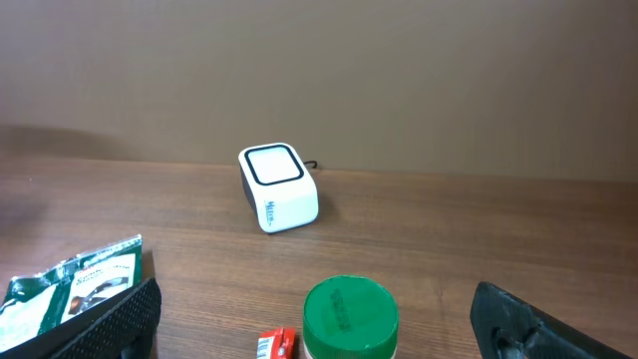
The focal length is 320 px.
Teleop check — nudging the hand 200 millimetres forward, would it still be short of the red packet located at (275, 343)?
A. Yes B. No
B. No
Teleop check — nudging the hand 200 millimetres forward, would it still be short of the pale green packet located at (52, 295)?
A. Yes B. No
B. No
Side of the red packet located at (275, 343) with respect to the end effector: left or right?
A. right B. left
B. left
Which direction, left or right, aligns the end effector with the pale green packet located at (52, 295)?
A. right B. left
B. left
To point my fingers straight at the red packet located at (275, 343), up or down in my image?
A. up B. down
B. down
